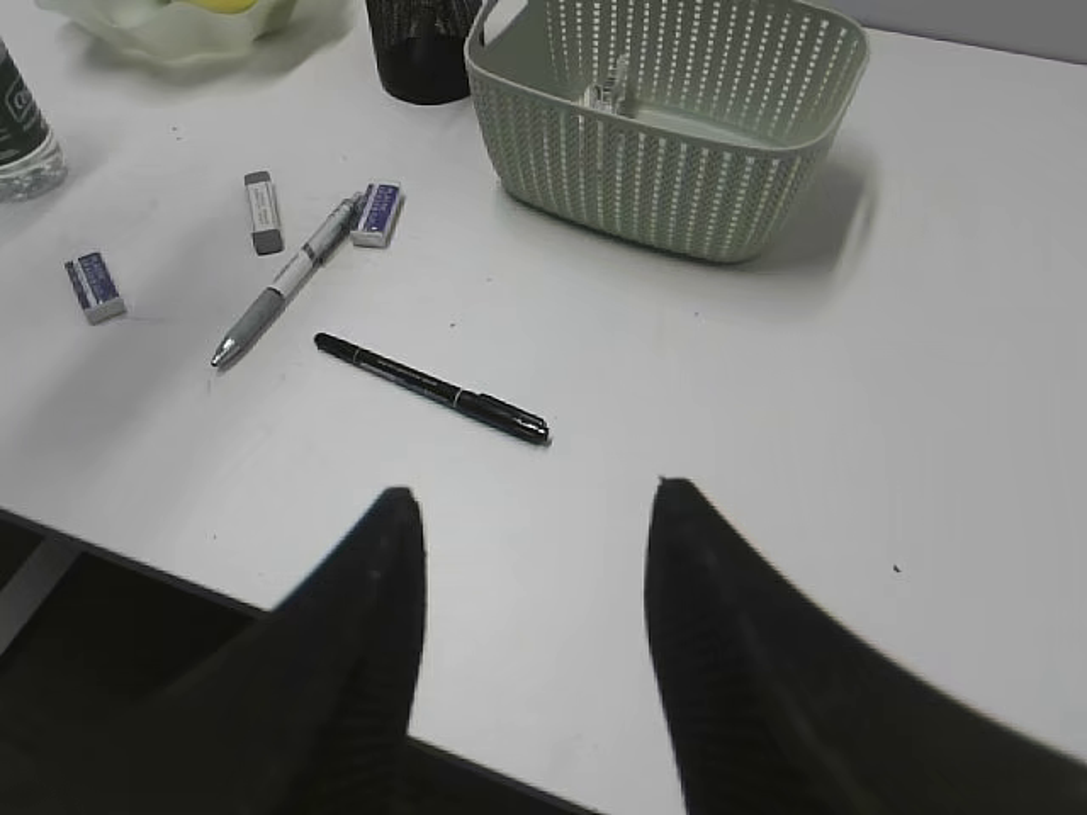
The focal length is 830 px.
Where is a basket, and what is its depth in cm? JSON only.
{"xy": [741, 85], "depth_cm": 52.1}
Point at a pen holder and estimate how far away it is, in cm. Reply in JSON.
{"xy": [420, 34], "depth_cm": 54.0}
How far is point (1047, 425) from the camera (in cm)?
39.5
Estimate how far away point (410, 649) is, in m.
0.109
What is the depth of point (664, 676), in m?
0.110
